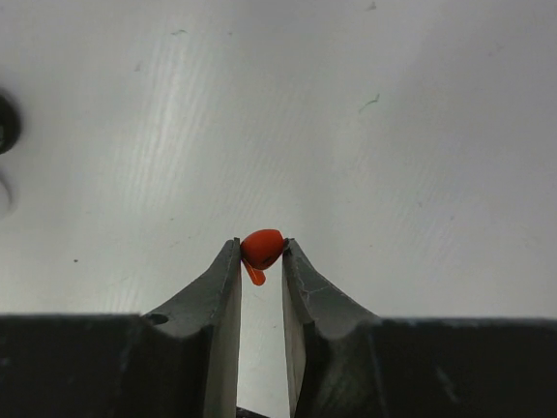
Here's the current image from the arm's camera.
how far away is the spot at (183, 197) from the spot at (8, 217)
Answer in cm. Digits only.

15.5

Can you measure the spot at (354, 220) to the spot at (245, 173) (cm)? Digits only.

8.9

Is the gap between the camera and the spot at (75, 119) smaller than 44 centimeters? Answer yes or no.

yes

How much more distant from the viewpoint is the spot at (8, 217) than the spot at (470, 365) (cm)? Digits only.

27.6

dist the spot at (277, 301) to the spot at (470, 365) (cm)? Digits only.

29.5

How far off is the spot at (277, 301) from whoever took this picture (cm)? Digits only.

31.9

